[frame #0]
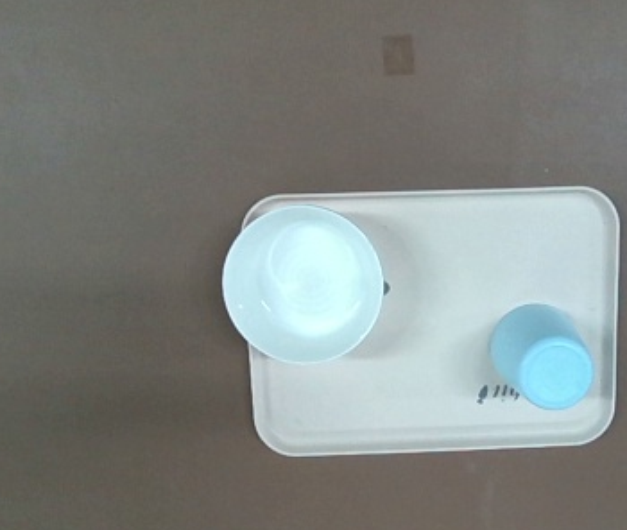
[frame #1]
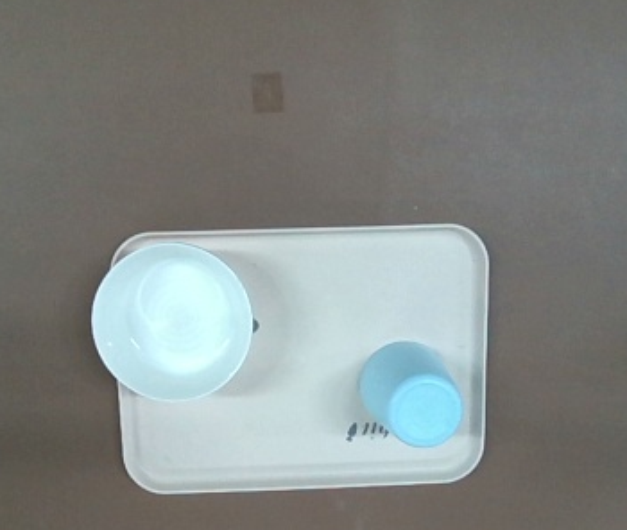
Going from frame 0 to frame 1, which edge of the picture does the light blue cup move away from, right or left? Right
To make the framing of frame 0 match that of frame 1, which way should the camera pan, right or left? Right
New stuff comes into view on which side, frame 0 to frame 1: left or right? Right
